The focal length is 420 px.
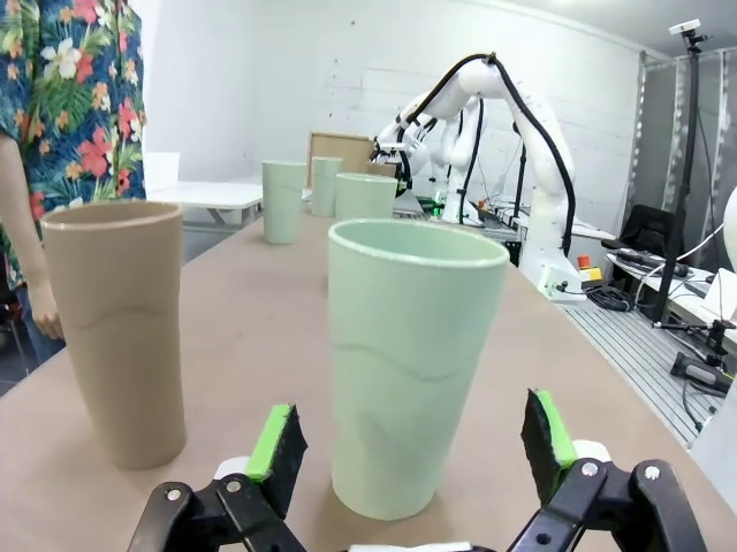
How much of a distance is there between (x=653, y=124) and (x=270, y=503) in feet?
14.019

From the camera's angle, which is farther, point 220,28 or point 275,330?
point 220,28

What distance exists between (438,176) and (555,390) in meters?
2.907

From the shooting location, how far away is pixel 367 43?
333.8 centimetres

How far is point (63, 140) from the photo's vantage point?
552mm

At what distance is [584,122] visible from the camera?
3387 millimetres

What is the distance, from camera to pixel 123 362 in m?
0.200

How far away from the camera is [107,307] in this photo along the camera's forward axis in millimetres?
186

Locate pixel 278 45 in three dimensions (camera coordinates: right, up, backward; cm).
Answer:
(-84.6, 218.5, -333.0)

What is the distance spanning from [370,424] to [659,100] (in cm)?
421.7

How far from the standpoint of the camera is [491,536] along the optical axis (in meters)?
0.214

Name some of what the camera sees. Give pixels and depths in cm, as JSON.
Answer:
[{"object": "tan cup", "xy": [116, 329], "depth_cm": 19.2}]

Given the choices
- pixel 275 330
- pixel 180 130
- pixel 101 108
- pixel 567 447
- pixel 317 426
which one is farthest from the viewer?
pixel 180 130

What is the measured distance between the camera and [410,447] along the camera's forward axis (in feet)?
0.667

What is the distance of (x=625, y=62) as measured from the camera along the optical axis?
10.260 ft

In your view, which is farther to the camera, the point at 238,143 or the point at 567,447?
the point at 238,143

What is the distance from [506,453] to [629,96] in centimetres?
429.4

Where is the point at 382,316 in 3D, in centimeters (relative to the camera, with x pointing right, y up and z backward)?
(0.5, -1.4, -17.7)
